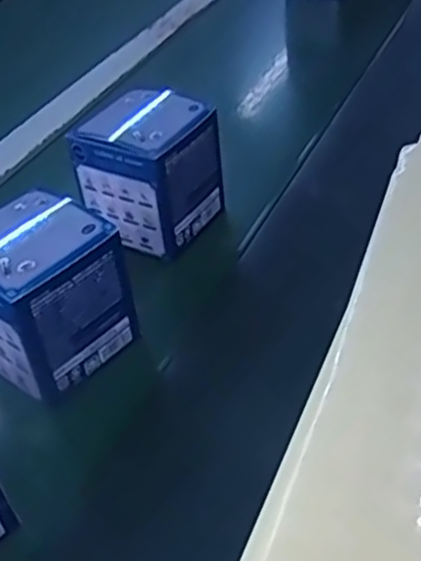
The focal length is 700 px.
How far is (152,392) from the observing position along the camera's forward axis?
467 millimetres

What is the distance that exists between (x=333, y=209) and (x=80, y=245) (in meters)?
0.24

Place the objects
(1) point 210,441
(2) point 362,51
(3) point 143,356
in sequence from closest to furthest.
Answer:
(1) point 210,441
(3) point 143,356
(2) point 362,51

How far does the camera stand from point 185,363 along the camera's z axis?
1.599 ft

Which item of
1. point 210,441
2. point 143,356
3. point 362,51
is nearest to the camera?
point 210,441

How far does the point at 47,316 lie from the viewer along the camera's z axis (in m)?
0.39

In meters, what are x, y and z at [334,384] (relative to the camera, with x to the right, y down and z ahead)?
(0.075, 0.063, 0.419)

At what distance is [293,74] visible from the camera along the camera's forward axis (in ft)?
3.44

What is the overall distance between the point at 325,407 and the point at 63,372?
0.16m

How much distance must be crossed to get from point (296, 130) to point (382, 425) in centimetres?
80.9

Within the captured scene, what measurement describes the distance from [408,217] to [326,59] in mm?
533

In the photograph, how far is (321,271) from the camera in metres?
0.51

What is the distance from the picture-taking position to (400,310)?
469mm

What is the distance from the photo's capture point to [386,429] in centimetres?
38.2

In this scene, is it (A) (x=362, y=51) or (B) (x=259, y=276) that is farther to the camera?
(A) (x=362, y=51)

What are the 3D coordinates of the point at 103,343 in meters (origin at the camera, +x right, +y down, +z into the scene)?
(-0.068, 0.040, 0.442)

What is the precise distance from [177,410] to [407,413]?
153mm

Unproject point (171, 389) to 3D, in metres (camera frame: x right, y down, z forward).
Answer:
(-0.027, 0.075, 0.474)

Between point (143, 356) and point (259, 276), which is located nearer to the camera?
point (143, 356)

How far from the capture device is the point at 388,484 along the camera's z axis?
1.153ft

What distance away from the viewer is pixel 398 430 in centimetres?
37.9

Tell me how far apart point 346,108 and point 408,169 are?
0.12m

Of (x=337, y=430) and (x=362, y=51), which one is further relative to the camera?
(x=362, y=51)
